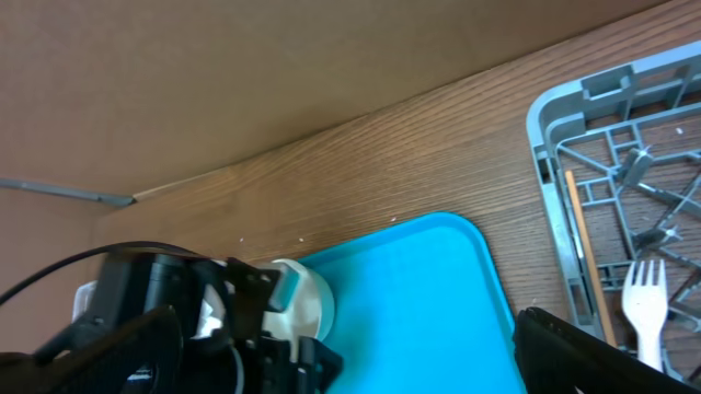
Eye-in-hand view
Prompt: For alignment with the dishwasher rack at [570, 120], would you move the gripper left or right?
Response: right

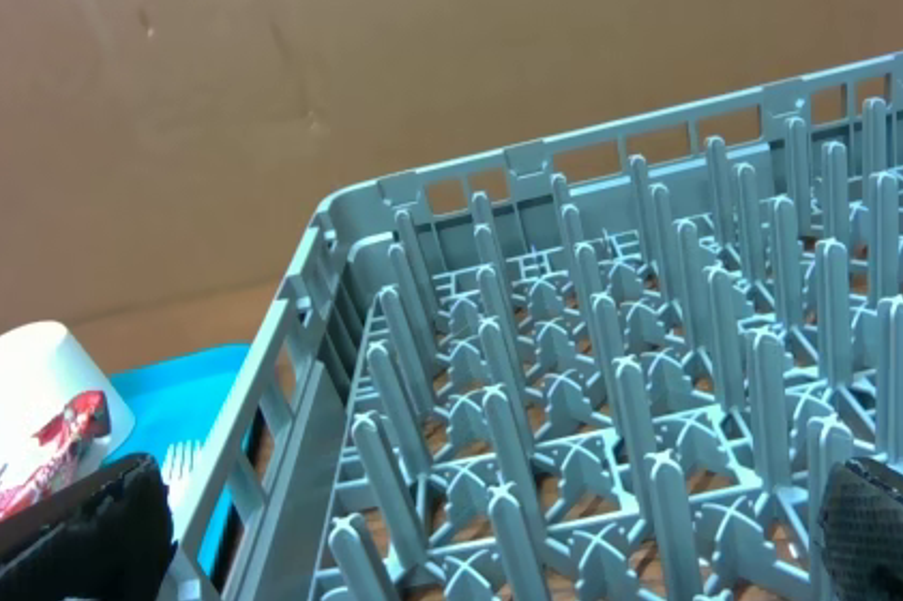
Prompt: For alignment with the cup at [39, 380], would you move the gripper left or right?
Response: left

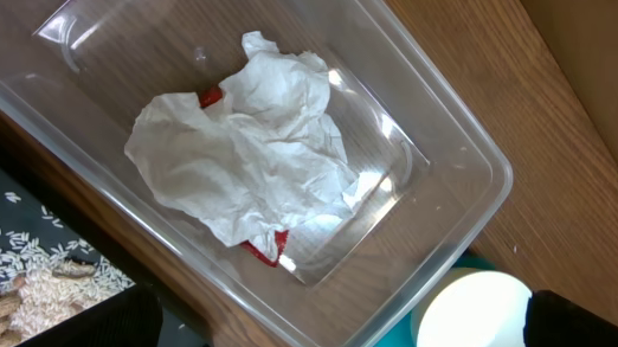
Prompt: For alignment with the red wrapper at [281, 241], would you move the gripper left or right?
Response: left

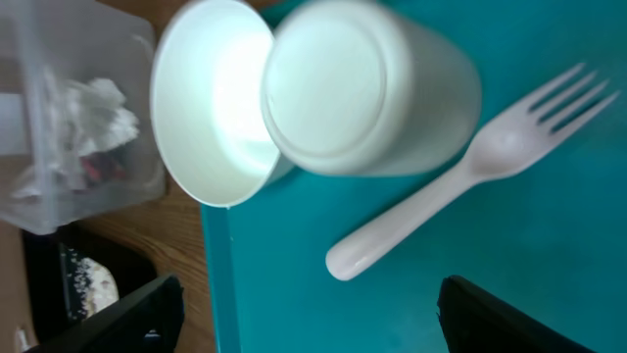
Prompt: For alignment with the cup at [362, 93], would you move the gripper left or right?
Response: right

